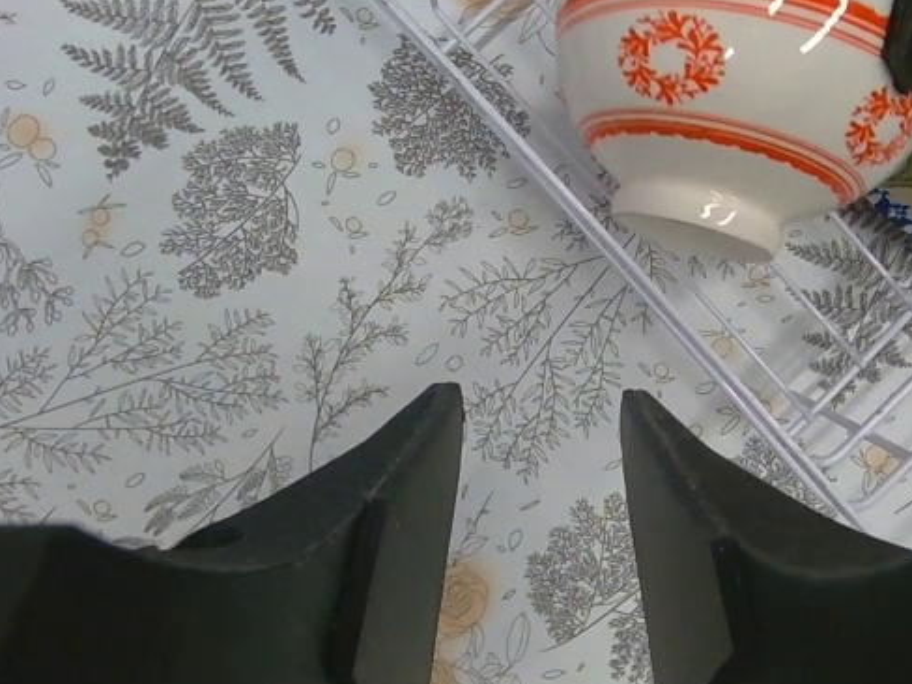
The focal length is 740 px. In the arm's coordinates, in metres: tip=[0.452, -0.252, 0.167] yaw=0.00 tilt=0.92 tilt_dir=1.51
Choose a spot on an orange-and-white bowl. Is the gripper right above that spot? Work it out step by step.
Orange-and-white bowl: at (737, 101)
Going straight down, the gripper lands at: (514, 376)
Gap right in the image ≈ 0.047 m
Gap up in the image ≈ 0.069 m
Image right, in the arm's axes = (cos(yaw), sin(yaw)) = (cos(0.00), sin(0.00)) = (1.000, 0.000)
Image up, in the arm's axes = (-sin(yaw), cos(yaw)) = (0.000, 1.000)
Move = gap right × image right + gap up × image up = 0.047 × (1.000, 0.000) + 0.069 × (0.000, 1.000) = (0.047, 0.069) m
Target = tip + move = (0.452, -0.252) + (0.047, 0.069) = (0.499, -0.183) m
Length of the move = √(0.047² + 0.069²) = 0.083 m
Lined up (within 0.02 m)? 0.083 ≥ 0.02, so no
